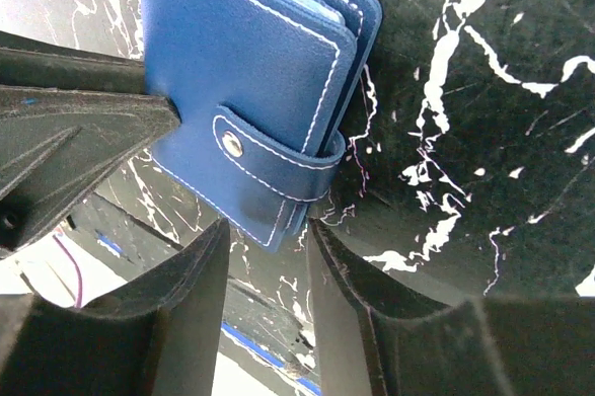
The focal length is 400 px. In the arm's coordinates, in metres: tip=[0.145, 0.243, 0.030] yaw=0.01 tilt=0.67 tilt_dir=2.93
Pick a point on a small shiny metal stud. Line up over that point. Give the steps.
Small shiny metal stud: pixel (231, 141)
Going straight down, the gripper lands at: (267, 227)
Offset right in the picture: about -0.011 m
Offset up in the picture: about 0.038 m
Picture right, in the arm's axes = (cos(yaw), sin(yaw)) = (cos(0.01), sin(0.01)) = (1.000, 0.010)
Picture up, in the arm's axes = (-sin(yaw), cos(yaw)) = (-0.010, 1.000)
Move = offset right * picture right + offset up * picture up = -0.011 * (1.000, 0.010) + 0.038 * (-0.010, 1.000) = (-0.011, 0.038) m
Target = tip + move = (0.145, 0.243) + (-0.011, 0.038) = (0.134, 0.281) m
Length of the move = sqrt((-0.011)^2 + 0.038^2) = 0.040 m
Lined up before the move (within 0.02 m)? 0.040 >= 0.02, so no
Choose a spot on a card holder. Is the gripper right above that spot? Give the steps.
Card holder: pixel (257, 70)
Going straight down, the gripper lands at: (267, 227)
Offset right in the picture: about -0.001 m
Offset up in the picture: about 0.065 m
Picture right, in the arm's axes = (cos(yaw), sin(yaw)) = (cos(0.01), sin(0.01)) = (1.000, 0.010)
Picture up, in the arm's axes = (-sin(yaw), cos(yaw)) = (-0.010, 1.000)
Move = offset right * picture right + offset up * picture up = -0.001 * (1.000, 0.010) + 0.065 * (-0.010, 1.000) = (-0.002, 0.065) m
Target = tip + move = (0.145, 0.243) + (-0.002, 0.065) = (0.143, 0.308) m
Length of the move = sqrt((-0.002)^2 + 0.065^2) = 0.065 m
Lined up (within 0.02 m)? 0.065 >= 0.02, so no
